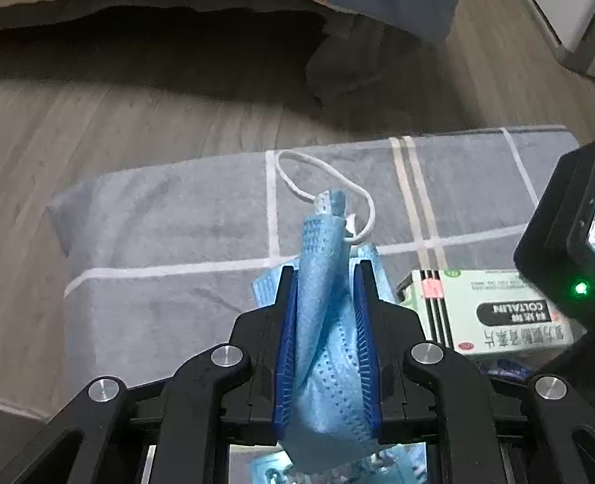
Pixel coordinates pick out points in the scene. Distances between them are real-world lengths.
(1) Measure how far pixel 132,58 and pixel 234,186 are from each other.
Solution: 24.2 inches
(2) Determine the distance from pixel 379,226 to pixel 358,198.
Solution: 1.2 inches
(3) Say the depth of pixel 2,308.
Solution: 19.4 inches
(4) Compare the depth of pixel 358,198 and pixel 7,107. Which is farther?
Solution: pixel 7,107
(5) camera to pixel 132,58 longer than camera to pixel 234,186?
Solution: yes
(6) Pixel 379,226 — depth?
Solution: 12.9 inches
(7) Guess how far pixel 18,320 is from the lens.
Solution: 19.2 inches
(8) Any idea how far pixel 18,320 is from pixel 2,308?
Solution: 1.5 inches
